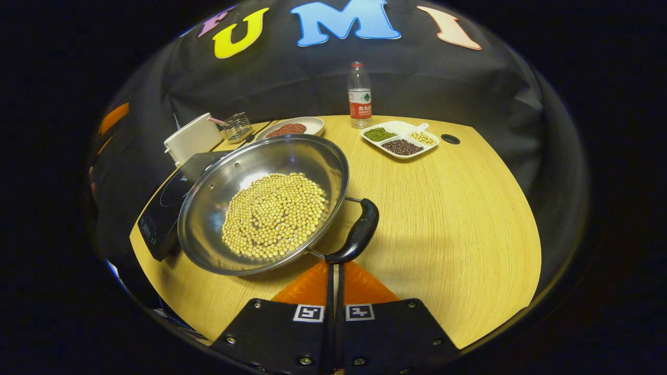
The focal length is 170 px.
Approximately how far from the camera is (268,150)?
0.978ft

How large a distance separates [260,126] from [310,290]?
69.4 centimetres

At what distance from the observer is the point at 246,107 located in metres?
0.58

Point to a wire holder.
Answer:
[238, 126]

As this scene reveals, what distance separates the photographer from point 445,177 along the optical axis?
257mm

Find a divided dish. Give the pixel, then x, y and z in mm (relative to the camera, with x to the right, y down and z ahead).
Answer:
(398, 139), at (149, -136, 350)

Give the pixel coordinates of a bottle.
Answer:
[359, 96]

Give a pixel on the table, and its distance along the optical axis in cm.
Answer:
[458, 219], 19.2 cm

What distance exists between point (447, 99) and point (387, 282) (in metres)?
0.59

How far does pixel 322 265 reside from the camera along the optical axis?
0.405 ft

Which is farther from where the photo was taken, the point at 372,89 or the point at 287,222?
the point at 372,89

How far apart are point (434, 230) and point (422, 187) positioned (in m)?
0.09

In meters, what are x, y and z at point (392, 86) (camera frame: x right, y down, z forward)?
(0.184, -0.380, 0.410)

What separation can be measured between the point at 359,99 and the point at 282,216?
36.9 cm

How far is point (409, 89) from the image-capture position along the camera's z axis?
397 mm

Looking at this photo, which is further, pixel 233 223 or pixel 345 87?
pixel 345 87

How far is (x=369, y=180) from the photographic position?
0.28 metres

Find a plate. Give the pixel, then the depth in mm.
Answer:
(315, 126), 472 mm

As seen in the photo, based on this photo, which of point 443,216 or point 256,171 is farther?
point 256,171

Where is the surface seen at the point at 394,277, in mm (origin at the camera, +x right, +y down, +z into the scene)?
(69, 111, 159)

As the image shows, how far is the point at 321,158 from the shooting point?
10.26 inches

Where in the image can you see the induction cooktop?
(156, 221)

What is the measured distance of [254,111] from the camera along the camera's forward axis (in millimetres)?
597
